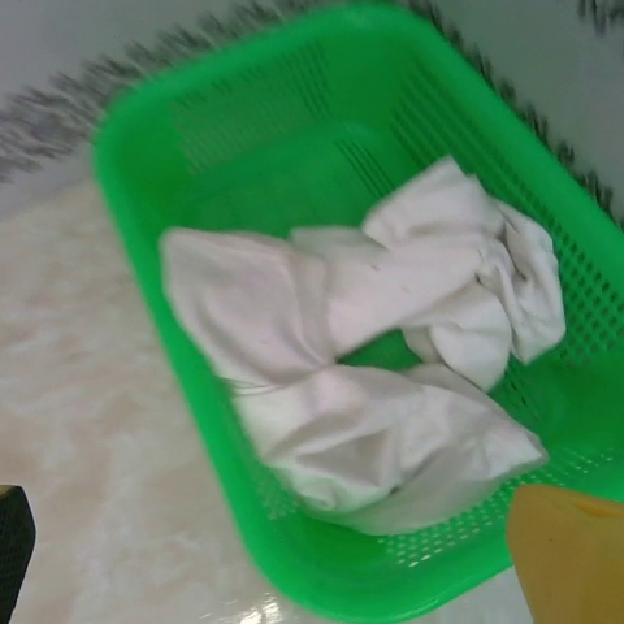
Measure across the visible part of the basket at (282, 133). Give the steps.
True span ≈ 25.6 cm
Edge pixels: (182, 388), (604, 217)
Span in pixels = √((604 − 182)² + (388 − 217)²) = 455 px
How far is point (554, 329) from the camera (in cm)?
31.9
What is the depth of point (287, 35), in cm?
37.3
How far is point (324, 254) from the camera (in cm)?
33.6
